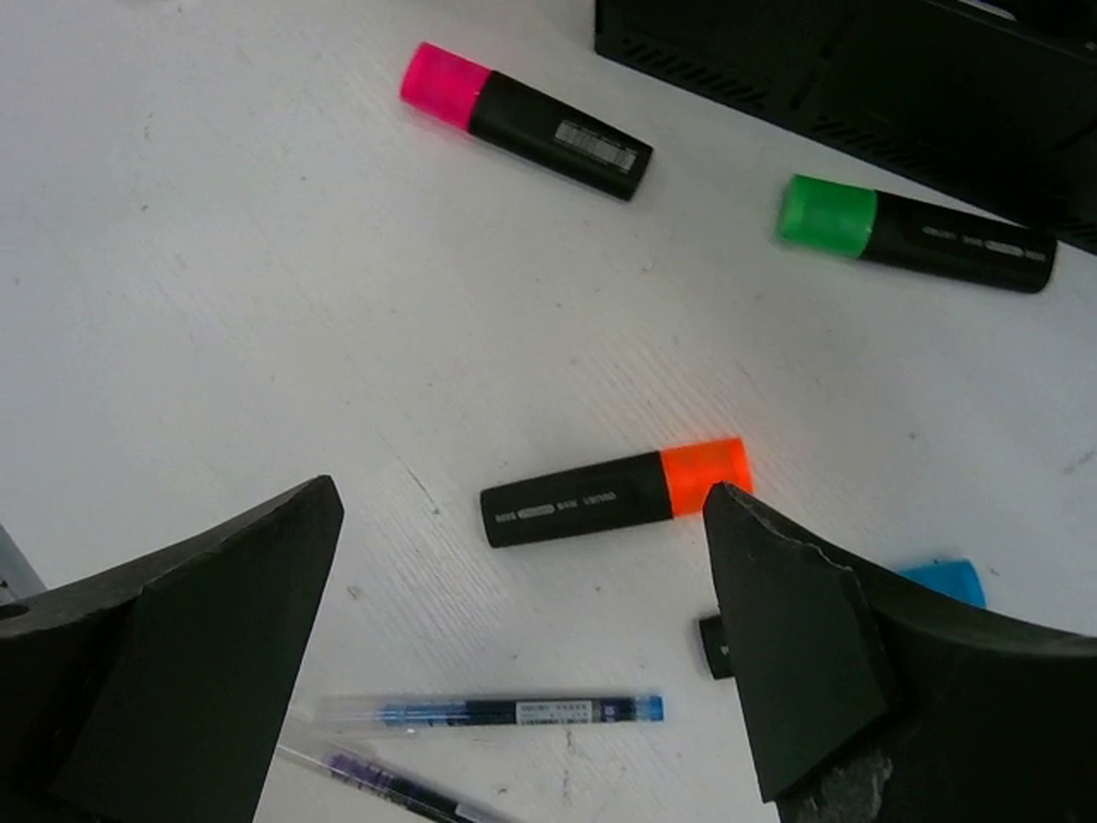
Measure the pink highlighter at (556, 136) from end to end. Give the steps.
Physical size ~ 10.4 cm
Opposite edges: (408, 67), (642, 177)
Size in pixels = sqrt((642 - 408)**2 + (177 - 67)**2) = 259 px
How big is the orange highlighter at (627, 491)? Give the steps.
Physical size ~ 10.4 cm
Opposite edges: (483, 520), (747, 468)
Size in pixels = sqrt((747 - 483)**2 + (520 - 468)**2) = 269 px
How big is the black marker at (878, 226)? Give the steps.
Physical size ~ 10.4 cm
Opposite edges: (784, 207), (1052, 263)
Size in pixels = sqrt((1052 - 784)**2 + (263 - 207)**2) = 274 px
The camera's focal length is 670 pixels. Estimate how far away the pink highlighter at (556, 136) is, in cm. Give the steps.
Depth = focal length * physical size / size in pixels = 670 * 10.4 / 259 = 26.9 cm
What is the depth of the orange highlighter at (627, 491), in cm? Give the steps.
Depth = focal length * physical size / size in pixels = 670 * 10.4 / 269 = 25.9 cm
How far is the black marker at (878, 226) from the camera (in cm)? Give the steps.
Depth = focal length * physical size / size in pixels = 670 * 10.4 / 274 = 25.4 cm
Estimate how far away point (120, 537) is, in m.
0.28
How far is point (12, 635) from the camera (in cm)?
6.2
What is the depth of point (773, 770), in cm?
10.6
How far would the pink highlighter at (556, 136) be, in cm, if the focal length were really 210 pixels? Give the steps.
Depth = focal length * physical size / size in pixels = 210 * 10.4 / 259 = 8.4 cm
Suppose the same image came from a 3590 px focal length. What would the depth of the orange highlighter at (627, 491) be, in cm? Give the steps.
Depth = focal length * physical size / size in pixels = 3590 * 10.4 / 269 = 138.8 cm
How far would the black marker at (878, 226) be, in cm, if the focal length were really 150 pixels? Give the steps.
Depth = focal length * physical size / size in pixels = 150 * 10.4 / 274 = 5.7 cm
